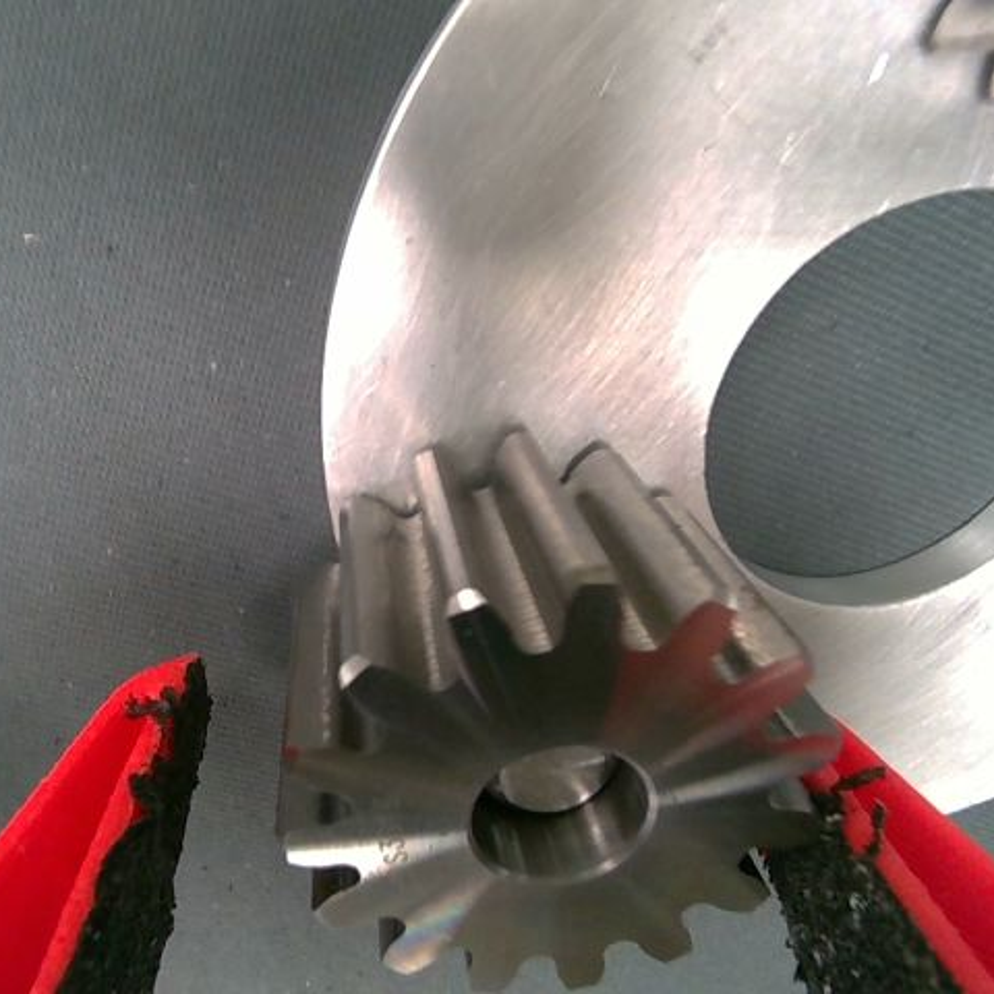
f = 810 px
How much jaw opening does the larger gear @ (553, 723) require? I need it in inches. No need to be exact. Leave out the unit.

2

